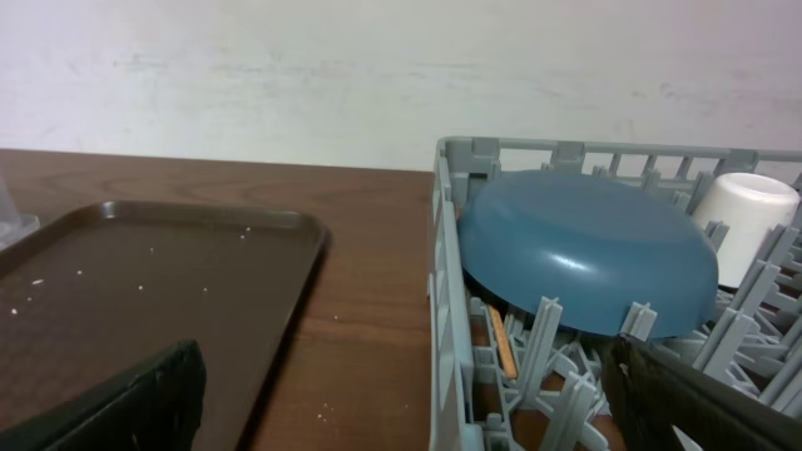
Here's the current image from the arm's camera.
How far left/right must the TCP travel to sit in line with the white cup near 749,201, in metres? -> 0.284 m to the right
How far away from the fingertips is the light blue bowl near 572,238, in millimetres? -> about 208 mm
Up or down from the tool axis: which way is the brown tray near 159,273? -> down
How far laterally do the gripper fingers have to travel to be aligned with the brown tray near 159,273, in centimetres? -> 22.8 cm to the left
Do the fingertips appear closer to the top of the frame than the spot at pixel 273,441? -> yes
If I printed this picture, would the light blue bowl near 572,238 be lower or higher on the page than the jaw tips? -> higher
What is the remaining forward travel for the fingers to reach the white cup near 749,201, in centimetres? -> about 23.5 cm
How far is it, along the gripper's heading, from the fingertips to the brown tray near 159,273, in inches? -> about 10.1 in
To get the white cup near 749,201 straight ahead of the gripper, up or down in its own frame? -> down
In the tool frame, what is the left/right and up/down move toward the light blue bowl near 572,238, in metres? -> 0.114 m to the right and 0.048 m down
